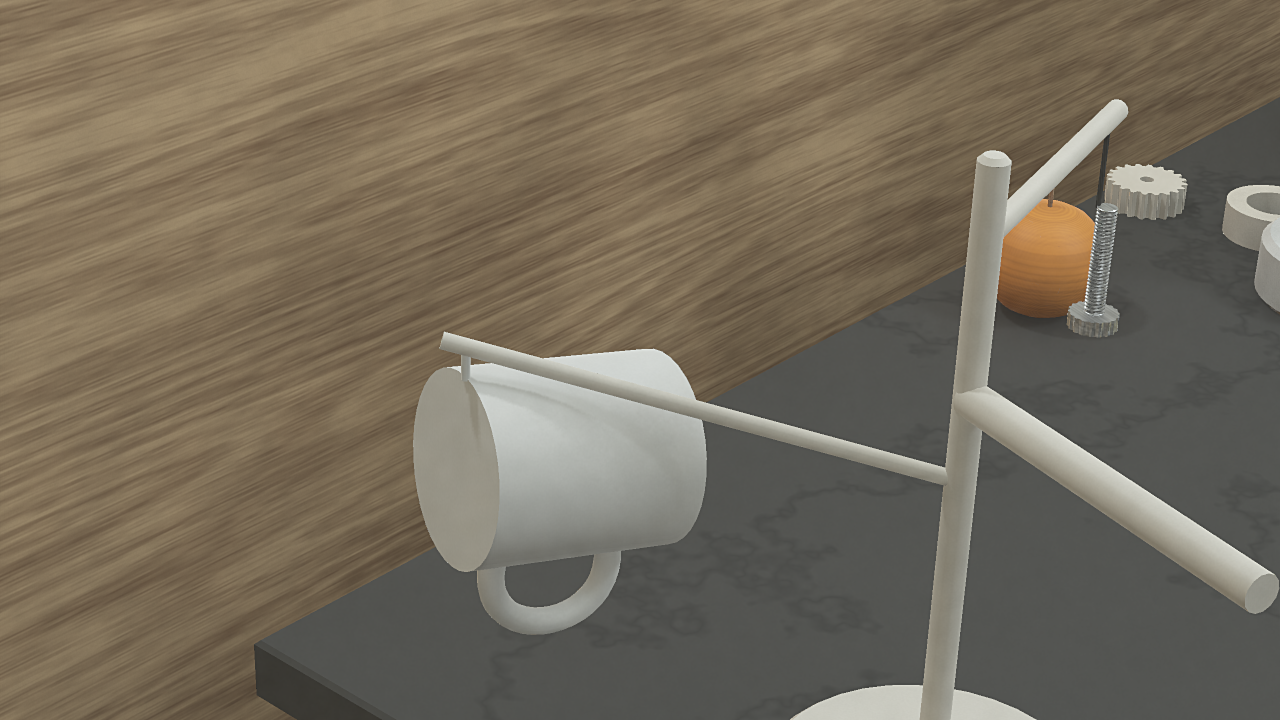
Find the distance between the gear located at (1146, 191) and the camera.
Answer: 138.4 centimeters
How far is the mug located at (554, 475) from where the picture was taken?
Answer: 80.8 centimeters
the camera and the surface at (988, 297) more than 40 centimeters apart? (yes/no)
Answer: Yes
